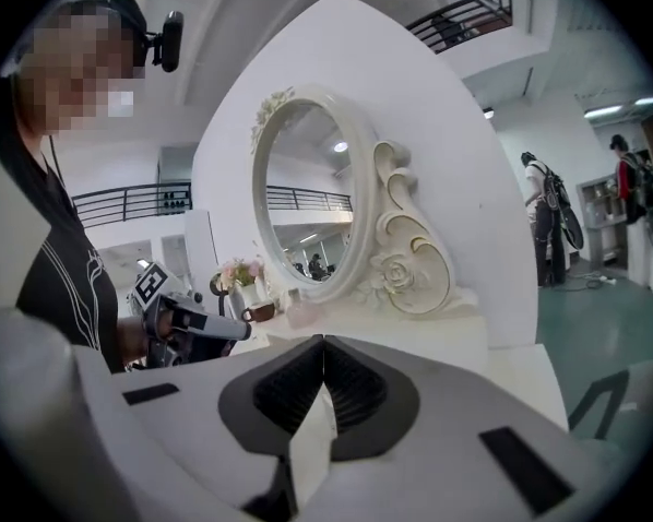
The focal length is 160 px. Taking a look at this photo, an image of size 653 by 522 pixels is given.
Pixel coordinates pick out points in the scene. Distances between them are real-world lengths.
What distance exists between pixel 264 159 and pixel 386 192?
534 mm

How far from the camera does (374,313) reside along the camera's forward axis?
33.9 centimetres

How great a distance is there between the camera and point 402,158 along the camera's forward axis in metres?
0.239

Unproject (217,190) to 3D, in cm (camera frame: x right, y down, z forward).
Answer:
(-86.3, -55.9, 110.7)

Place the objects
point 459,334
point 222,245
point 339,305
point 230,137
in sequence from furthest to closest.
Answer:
1. point 222,245
2. point 230,137
3. point 339,305
4. point 459,334

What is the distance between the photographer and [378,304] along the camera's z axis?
12.87 inches

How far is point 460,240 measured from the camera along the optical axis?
0.211m

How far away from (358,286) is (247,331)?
24.0 centimetres

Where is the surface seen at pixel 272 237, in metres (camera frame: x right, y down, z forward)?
(-0.210, -0.091, 0.619)

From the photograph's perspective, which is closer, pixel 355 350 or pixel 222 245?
pixel 355 350

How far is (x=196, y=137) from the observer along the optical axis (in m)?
2.973

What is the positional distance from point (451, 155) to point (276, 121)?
0.550 m

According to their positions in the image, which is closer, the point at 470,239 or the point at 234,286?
the point at 470,239

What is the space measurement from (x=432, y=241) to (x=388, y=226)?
79 millimetres

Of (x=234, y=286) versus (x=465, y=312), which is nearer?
(x=465, y=312)

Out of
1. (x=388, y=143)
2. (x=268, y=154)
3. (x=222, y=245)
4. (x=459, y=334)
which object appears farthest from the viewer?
(x=222, y=245)

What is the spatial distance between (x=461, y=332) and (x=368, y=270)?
197mm

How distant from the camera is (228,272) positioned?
24.05 inches

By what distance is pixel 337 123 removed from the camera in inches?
11.23

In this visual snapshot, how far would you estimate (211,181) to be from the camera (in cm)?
124.8

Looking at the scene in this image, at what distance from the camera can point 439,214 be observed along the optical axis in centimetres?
22.4

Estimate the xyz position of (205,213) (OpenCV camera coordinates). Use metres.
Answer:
(-1.310, -0.514, 1.513)

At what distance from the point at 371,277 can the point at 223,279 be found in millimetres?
594
